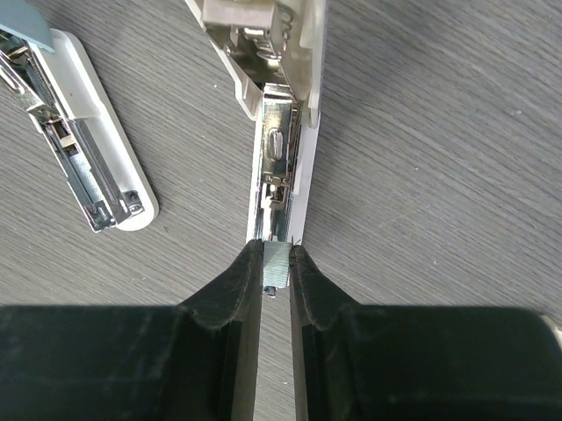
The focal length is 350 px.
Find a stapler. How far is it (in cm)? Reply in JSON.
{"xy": [47, 70], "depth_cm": 14.8}
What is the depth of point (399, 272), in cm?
18.8
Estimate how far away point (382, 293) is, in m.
0.195
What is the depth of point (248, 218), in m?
0.190
